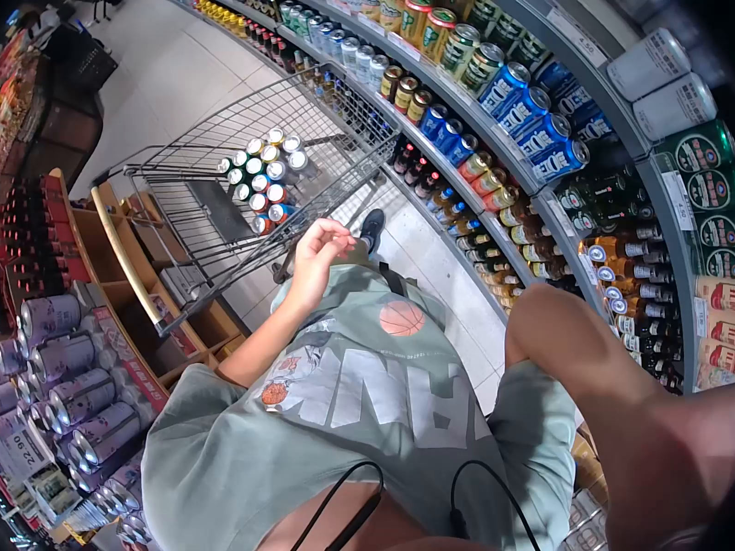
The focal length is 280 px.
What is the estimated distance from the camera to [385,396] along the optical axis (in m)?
0.255

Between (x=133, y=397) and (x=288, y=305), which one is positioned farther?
(x=133, y=397)

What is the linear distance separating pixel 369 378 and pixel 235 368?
0.687 feet

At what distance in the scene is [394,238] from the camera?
1.451 m

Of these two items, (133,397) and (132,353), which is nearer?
(133,397)

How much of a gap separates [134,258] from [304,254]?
3.621 ft

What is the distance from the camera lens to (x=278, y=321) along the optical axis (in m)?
0.364

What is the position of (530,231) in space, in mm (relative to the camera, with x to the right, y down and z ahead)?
(516, -142, 777)

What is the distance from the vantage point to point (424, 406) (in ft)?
0.840

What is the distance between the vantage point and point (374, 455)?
0.621 ft

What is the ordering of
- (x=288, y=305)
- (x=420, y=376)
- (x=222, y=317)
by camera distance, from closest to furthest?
(x=420, y=376), (x=288, y=305), (x=222, y=317)

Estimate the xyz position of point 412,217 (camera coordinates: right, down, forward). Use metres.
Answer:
(0.240, -0.307, 1.458)

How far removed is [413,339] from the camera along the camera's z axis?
1.222ft

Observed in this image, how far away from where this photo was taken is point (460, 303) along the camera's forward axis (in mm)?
1476

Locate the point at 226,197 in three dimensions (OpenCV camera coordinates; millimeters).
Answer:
(-475, -269, 845)

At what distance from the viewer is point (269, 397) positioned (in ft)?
0.761

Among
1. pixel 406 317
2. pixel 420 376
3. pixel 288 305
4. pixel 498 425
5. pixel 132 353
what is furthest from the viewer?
pixel 132 353

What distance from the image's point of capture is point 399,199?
1.448 m

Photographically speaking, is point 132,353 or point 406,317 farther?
point 132,353

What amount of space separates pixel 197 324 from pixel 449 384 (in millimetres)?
1389

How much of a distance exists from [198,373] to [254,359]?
0.084m

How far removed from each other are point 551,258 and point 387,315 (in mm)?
644

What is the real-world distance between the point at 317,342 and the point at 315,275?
3.28 inches
